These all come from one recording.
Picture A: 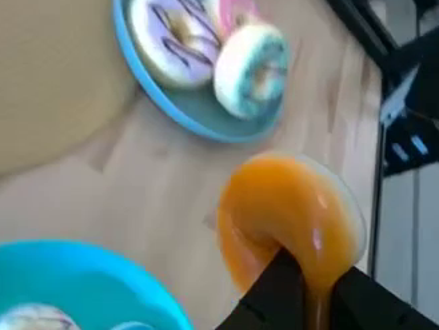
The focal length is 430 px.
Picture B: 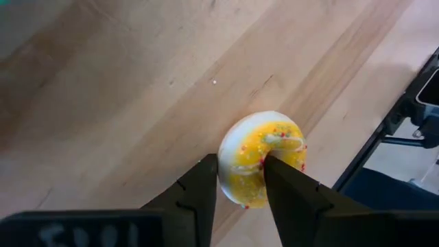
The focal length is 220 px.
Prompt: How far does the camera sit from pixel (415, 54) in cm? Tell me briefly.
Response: Looks like 16.1 centimetres.

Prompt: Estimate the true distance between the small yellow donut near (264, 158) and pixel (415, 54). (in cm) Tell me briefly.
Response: Estimated: 15.2 centimetres.

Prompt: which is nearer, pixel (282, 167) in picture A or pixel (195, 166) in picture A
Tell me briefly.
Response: Pretty sure it's pixel (282, 167) in picture A.

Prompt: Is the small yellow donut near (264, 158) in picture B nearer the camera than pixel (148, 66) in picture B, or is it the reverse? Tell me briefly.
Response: Pixel (148, 66) in picture B, I think.

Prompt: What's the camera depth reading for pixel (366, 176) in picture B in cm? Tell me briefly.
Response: Roughly 18.8 centimetres.

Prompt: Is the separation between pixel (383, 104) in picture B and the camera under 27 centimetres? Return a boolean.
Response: true

